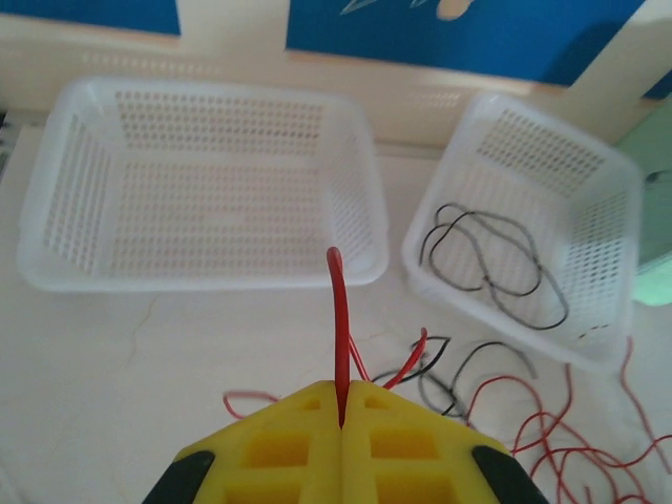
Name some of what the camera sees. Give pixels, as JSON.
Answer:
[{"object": "red cable", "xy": [338, 315]}]

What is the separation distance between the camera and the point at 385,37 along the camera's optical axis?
510 mm

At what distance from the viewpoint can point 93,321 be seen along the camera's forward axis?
446 millimetres

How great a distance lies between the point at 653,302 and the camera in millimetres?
571

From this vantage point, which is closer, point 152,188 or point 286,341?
point 286,341

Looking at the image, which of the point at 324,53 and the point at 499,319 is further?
the point at 324,53

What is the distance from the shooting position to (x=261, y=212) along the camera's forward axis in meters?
0.540

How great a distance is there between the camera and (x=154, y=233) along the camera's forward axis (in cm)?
49.8

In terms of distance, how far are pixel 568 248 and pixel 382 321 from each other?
31.2cm

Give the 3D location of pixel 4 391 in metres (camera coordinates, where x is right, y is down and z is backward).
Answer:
(-0.326, 0.137, -0.401)

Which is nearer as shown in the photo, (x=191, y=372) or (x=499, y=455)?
(x=499, y=455)

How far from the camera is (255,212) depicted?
1.765 ft

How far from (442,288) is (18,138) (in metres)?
0.576

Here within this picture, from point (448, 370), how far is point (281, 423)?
1.527ft

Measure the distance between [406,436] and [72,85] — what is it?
537 mm

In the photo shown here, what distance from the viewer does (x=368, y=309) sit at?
1.692 feet

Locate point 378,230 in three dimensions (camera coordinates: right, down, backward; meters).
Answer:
(0.045, -0.023, -0.448)

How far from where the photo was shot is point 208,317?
47.3 cm
